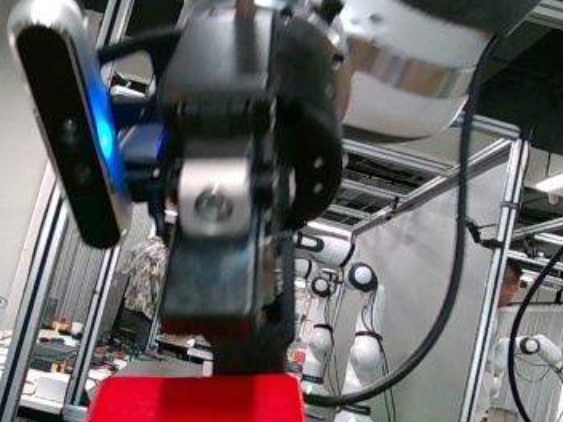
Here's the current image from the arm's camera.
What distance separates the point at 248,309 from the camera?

The point at 248,309 sits about 0.132 m away.

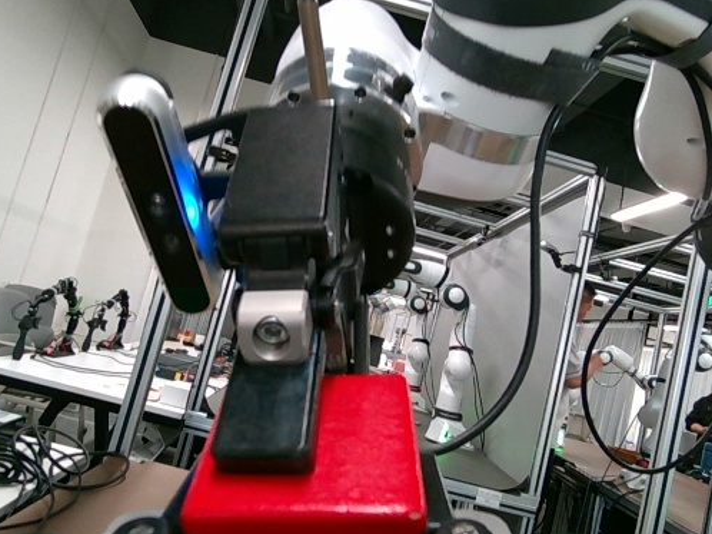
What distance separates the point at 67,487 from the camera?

The point at 67,487 sits about 0.931 m away.

